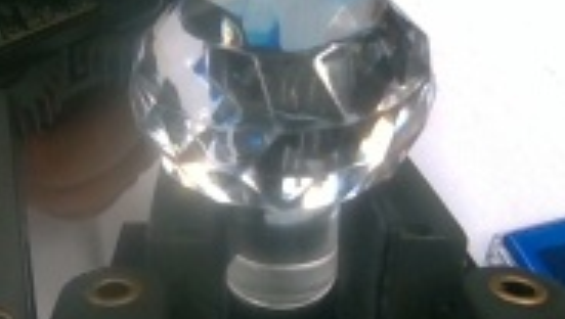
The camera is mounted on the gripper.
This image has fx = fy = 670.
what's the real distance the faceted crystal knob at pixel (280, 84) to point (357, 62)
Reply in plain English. Somewhere around 0.008 metres.
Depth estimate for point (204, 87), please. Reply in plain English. Point (204, 87) sits about 0.073 metres away.
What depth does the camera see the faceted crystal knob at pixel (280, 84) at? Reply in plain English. About 0.070 metres.
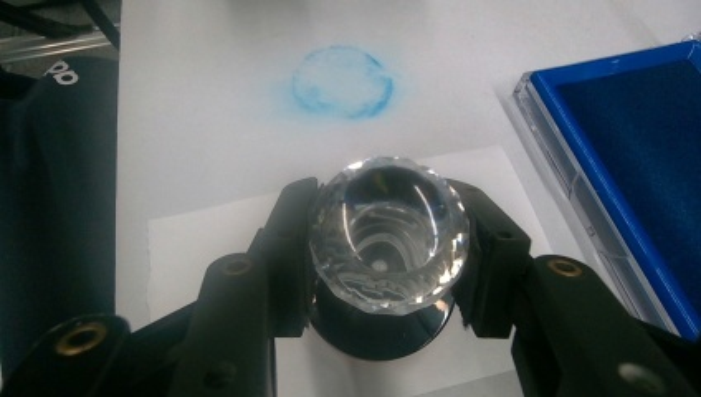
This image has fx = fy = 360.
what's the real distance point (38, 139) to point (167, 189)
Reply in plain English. Somewhere around 0.104 metres.
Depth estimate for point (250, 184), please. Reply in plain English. Point (250, 184) sits about 0.151 metres away.
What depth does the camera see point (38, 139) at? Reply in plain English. About 0.192 metres.
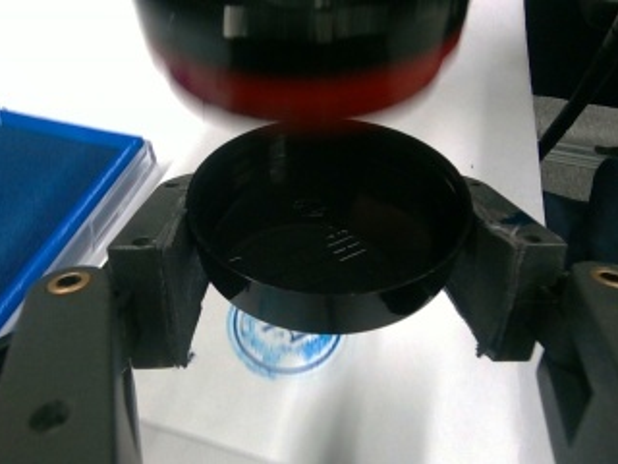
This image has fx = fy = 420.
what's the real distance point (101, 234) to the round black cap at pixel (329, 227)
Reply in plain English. Somewhere around 0.115 metres.
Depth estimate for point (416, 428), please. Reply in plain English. Point (416, 428) sits about 0.133 metres away.
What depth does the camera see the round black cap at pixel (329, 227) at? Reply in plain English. About 0.103 metres.
